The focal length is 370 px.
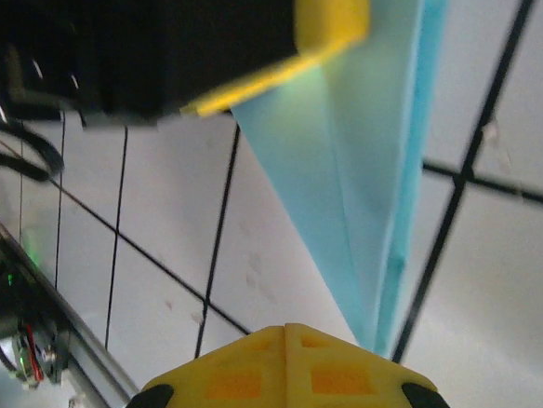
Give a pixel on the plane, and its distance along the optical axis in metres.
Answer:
(370, 197), 0.131 metres

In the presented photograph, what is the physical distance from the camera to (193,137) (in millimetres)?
195

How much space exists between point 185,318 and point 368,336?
11.6 cm

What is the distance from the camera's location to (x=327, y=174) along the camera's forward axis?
0.467 ft

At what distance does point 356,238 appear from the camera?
136 millimetres

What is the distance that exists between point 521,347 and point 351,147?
82 millimetres

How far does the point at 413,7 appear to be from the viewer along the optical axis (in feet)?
0.38

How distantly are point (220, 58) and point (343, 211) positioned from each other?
0.239 ft

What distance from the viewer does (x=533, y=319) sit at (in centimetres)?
10.2

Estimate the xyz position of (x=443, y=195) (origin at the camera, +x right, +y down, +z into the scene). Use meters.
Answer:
(0.055, -0.003, 0.116)

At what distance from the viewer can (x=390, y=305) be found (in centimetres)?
12.9

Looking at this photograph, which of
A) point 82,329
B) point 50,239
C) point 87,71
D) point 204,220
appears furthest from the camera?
point 50,239

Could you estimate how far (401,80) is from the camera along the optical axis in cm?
12.1

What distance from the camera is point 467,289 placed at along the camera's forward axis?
11.3 centimetres

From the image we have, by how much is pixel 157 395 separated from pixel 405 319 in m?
0.09

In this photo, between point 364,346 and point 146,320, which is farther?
point 146,320

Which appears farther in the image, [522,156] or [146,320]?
[146,320]

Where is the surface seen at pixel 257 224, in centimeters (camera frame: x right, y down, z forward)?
(-0.7, 0.9, 17.0)
